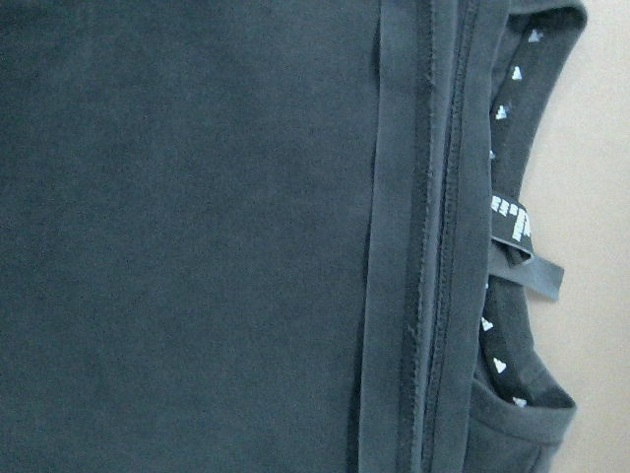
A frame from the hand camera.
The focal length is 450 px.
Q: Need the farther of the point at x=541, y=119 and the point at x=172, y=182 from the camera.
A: point at x=541, y=119
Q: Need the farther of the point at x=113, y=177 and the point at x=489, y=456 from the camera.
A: point at x=489, y=456
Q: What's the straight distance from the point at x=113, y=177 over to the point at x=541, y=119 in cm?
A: 19.2
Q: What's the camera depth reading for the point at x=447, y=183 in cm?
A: 19.6
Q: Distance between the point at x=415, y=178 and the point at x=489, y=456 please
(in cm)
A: 12.4
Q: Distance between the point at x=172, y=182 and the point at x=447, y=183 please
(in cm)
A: 11.4
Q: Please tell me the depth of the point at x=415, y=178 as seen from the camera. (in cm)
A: 19.2
